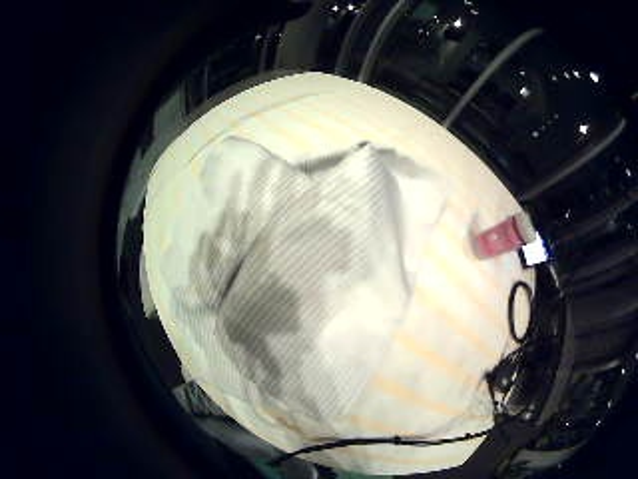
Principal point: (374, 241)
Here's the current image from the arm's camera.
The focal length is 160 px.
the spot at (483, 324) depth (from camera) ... 226 millimetres
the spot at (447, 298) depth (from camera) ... 220 millimetres
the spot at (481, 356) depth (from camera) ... 201 millimetres
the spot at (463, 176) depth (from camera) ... 348 millimetres
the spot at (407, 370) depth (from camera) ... 167 millimetres
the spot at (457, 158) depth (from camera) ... 376 millimetres
